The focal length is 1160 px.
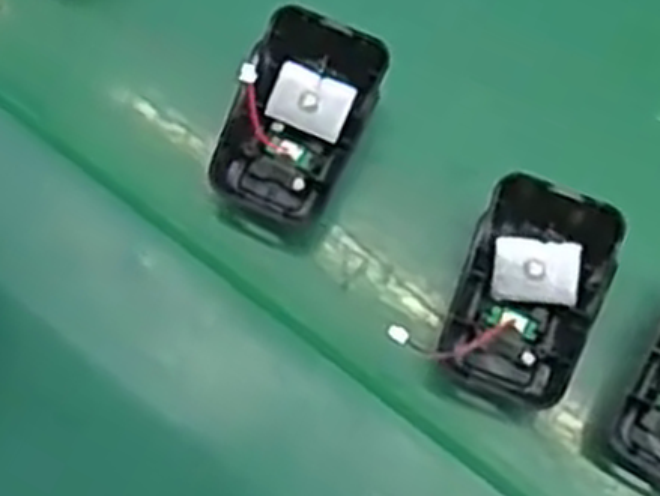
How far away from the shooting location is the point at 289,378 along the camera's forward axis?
386 millimetres

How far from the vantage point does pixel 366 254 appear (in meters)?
0.41

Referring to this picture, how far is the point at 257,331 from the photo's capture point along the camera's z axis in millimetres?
395

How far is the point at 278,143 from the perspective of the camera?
1.323 feet

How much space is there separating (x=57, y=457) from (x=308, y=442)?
0.266 feet

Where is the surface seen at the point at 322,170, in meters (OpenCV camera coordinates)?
(-0.003, -0.027, 0.407)

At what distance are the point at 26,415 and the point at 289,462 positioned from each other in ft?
0.28

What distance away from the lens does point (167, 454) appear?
381mm

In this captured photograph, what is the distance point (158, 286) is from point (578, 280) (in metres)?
0.14

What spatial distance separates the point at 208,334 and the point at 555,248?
0.389 feet

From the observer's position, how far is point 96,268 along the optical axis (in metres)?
0.40

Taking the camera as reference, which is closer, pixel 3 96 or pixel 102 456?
pixel 102 456

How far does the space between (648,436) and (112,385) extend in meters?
0.18

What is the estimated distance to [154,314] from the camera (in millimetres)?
395

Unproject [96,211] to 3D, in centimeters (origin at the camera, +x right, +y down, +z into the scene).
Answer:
(-8.3, -1.3, 41.2)

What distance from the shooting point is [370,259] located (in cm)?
40.9

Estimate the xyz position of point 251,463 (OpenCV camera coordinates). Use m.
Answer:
(-0.025, 0.068, 0.378)

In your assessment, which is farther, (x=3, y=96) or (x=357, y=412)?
(x=3, y=96)

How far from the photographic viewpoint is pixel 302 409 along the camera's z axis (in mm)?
381

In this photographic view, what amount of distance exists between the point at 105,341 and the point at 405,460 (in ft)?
0.35
